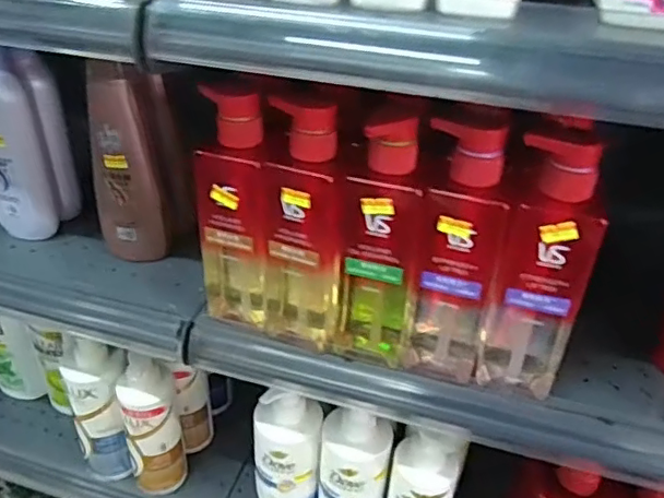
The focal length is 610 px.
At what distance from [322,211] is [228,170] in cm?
8.1

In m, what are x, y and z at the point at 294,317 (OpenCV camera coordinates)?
(-0.035, 0.063, 0.563)

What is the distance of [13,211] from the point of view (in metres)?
0.65

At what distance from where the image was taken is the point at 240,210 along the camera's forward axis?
486mm

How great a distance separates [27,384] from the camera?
872 millimetres

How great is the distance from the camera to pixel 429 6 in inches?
15.02

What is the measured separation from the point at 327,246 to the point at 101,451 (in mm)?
484

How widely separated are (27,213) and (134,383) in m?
0.22

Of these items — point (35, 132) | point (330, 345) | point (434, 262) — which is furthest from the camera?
point (35, 132)

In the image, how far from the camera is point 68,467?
87.1 cm

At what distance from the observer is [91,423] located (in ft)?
2.40

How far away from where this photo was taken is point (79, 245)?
0.66m

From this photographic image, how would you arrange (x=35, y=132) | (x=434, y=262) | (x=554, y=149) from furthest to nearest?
1. (x=35, y=132)
2. (x=434, y=262)
3. (x=554, y=149)

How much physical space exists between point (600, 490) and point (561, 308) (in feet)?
0.81

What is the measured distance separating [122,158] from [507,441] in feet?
1.43

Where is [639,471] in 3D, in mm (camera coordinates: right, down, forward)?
(253, 183, 509)

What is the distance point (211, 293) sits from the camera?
22.73 inches

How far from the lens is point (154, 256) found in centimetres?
63.3

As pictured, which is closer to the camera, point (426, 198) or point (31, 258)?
point (426, 198)

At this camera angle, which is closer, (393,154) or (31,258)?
(393,154)

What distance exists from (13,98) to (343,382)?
1.357 feet

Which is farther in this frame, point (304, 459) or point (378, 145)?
point (304, 459)

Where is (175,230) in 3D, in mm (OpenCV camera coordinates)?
(-164, -19, 634)
